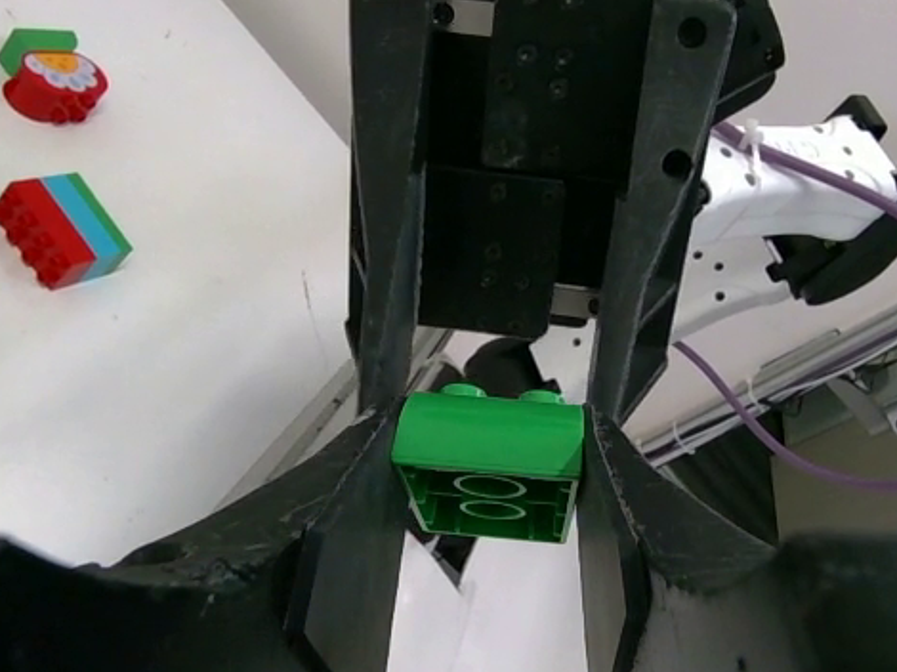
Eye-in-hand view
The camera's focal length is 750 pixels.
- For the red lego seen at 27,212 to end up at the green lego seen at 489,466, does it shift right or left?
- right
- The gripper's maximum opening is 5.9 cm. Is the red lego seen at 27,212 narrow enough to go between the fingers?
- yes
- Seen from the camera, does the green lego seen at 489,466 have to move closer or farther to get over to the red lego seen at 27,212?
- farther
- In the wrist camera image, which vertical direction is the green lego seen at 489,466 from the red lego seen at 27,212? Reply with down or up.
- down
